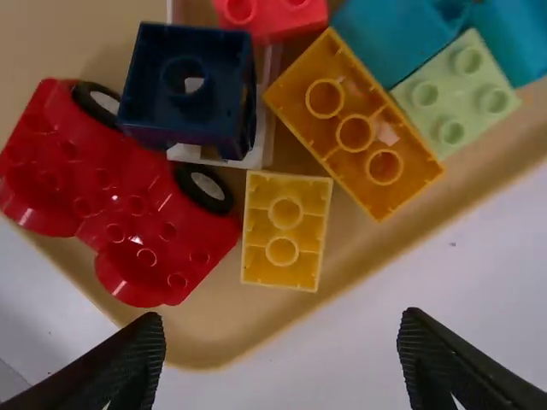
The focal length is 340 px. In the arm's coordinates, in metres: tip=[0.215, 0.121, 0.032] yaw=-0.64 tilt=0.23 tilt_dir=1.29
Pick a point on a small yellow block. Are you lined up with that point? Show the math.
Small yellow block: at (285, 230)
Where the gripper would land: (290, 268)
Error right in the image ≈ -0.002 m
Error up in the image ≈ 0.016 m
Image right, in the arm's axes = (cos(yaw), sin(yaw)) = (cos(-0.64), sin(-0.64)) = (0.802, -0.597)
Image up, in the arm's axes = (-sin(yaw), cos(yaw)) = (0.597, 0.802)
Move = error right × image right + error up × image up = -0.002 × (0.802, -0.597) + 0.016 × (0.597, 0.802) = (0.008, 0.014) m
Target = tip + move = (0.215, 0.121) + (0.008, 0.014) = (0.223, 0.135) m
Distance to move = √(0.008² + 0.014²) = 0.016 m
Lined up (within 0.02 m)? 0.016 < 0.02, so yes
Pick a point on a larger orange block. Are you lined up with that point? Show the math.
Larger orange block: at (358, 112)
Where the gripper would land: (290, 268)
Error right in the image ≈ 0.024 m
Error up in the image ≈ 0.062 m
Image right, in the arm's axes = (cos(yaw), sin(yaw)) = (cos(-0.64), sin(-0.64)) = (0.802, -0.597)
Image up, in the arm's axes = (-sin(yaw), cos(yaw)) = (0.597, 0.802)
Move = error right × image right + error up × image up = 0.024 × (0.802, -0.597) + 0.062 × (0.597, 0.802) = (0.056, 0.035) m
Target = tip + move = (0.215, 0.121) + (0.056, 0.035) = (0.271, 0.156) m
Distance to move = √(0.056² + 0.035²) = 0.066 m
Lined up (within 0.02 m)? 0.066 ≥ 0.02, so no
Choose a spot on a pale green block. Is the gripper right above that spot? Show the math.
Pale green block: at (466, 82)
Where the gripper would land: (290, 268)
Error right in the image ≈ 0.058 m
Error up in the image ≈ 0.071 m
Image right, in the arm's axes = (cos(yaw), sin(yaw)) = (cos(-0.64), sin(-0.64)) = (0.802, -0.597)
Image up, in the arm's axes = (-sin(yaw), cos(yaw)) = (0.597, 0.802)
Move = error right × image right + error up × image up = 0.058 × (0.802, -0.597) + 0.071 × (0.597, 0.802) = (0.089, 0.022) m
Target = tip + move = (0.215, 0.121) + (0.089, 0.022) = (0.304, 0.143) m
Distance to move = √(0.089² + 0.022²) = 0.092 m
Lined up (within 0.02 m)? 0.092 ≥ 0.02, so no
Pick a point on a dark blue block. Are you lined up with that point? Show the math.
Dark blue block: at (153, 127)
Where the gripper would land: (290, 268)
Error right in the image ≈ -0.037 m
Error up in the image ≈ 0.056 m
Image right, in the arm's axes = (cos(yaw), sin(yaw)) = (cos(-0.64), sin(-0.64)) = (0.802, -0.597)
Image up, in the arm's axes = (-sin(yaw), cos(yaw)) = (0.597, 0.802)
Move = error right × image right + error up × image up = -0.037 × (0.802, -0.597) + 0.056 × (0.597, 0.802) = (0.004, 0.067) m
Target = tip + move = (0.215, 0.121) + (0.004, 0.067) = (0.219, 0.188) m
Distance to move = √(0.004² + 0.067²) = 0.067 m
Lined up (within 0.02 m)? 0.067 ≥ 0.02, so no
